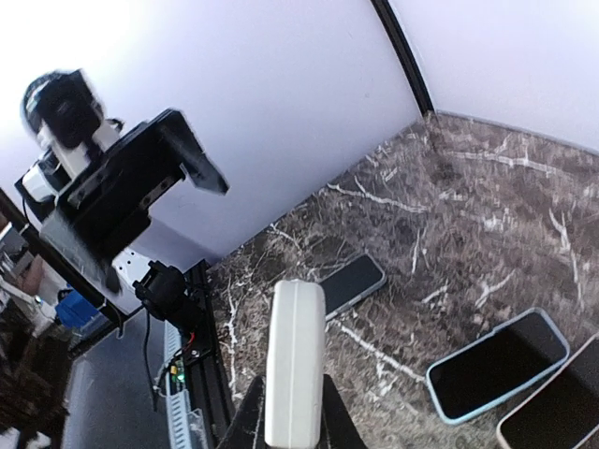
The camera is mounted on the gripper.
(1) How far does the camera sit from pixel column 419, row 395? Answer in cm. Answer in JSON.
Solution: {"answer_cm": 29.6}
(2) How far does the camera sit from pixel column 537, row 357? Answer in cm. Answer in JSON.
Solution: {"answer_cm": 23.8}
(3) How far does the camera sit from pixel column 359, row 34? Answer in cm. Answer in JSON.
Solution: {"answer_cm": 67.6}
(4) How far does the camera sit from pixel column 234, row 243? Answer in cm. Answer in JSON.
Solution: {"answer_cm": 78.1}
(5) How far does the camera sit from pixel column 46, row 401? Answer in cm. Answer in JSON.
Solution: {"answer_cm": 212.4}
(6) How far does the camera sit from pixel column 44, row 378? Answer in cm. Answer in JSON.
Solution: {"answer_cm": 235.3}
